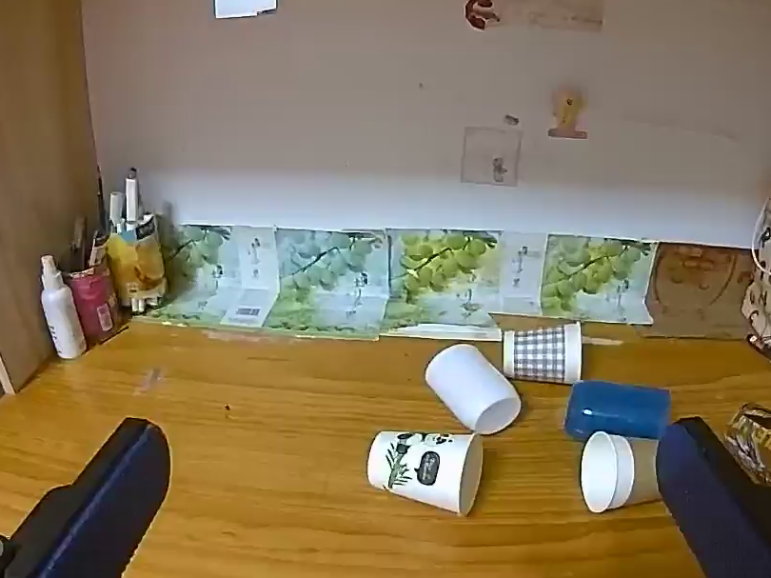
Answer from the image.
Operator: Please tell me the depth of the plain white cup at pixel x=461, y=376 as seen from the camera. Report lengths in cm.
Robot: That's 56.8 cm.
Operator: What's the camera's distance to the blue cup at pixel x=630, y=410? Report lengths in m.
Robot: 0.508 m or so.
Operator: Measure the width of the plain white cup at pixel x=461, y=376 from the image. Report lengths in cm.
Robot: I'd say 5.9 cm.
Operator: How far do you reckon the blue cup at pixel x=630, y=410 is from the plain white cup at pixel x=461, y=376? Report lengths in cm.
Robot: ~16.9 cm
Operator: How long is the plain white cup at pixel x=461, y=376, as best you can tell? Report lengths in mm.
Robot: I'd guess 101 mm.
